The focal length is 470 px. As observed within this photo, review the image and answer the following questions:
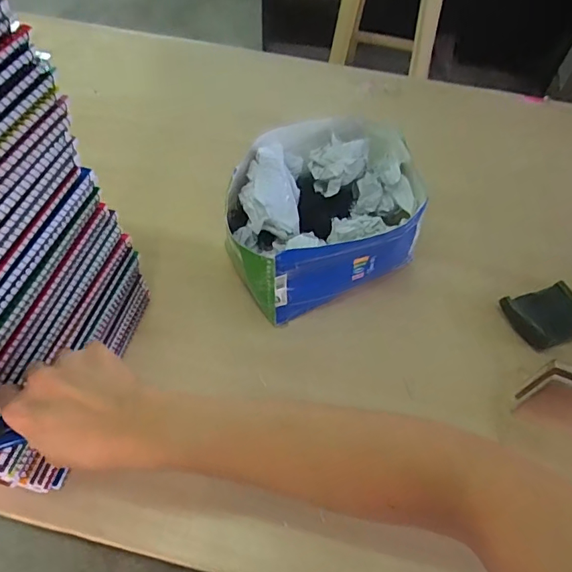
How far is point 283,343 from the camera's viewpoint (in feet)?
1.95

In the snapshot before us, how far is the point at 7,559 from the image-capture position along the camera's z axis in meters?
1.27

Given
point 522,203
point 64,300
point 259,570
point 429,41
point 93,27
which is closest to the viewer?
point 64,300

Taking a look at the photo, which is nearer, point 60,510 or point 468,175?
point 60,510

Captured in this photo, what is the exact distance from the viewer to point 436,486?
0.26m

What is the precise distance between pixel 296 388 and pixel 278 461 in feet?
0.88

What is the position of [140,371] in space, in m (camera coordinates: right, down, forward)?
(-0.173, 0.102, 0.564)

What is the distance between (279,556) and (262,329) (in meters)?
0.25

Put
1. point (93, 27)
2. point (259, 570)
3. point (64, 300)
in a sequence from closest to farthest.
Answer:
point (64, 300), point (259, 570), point (93, 27)

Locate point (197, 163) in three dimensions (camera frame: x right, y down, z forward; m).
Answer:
(-0.143, -0.198, 0.769)

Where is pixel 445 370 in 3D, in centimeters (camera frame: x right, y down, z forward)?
(19.5, 10.3, 57.8)

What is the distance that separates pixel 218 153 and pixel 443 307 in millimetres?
432

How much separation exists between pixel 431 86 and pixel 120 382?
0.78m

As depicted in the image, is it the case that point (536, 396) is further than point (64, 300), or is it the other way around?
point (536, 396)

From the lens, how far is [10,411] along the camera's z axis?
31.5cm

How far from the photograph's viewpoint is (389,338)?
599 mm

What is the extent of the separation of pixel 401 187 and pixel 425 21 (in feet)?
5.21

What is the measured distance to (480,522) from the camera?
24.4 cm

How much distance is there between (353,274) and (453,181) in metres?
0.39

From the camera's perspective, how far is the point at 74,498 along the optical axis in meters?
0.50

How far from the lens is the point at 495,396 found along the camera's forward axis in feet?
1.85

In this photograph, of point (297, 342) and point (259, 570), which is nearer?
point (259, 570)

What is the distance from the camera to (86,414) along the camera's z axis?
300mm
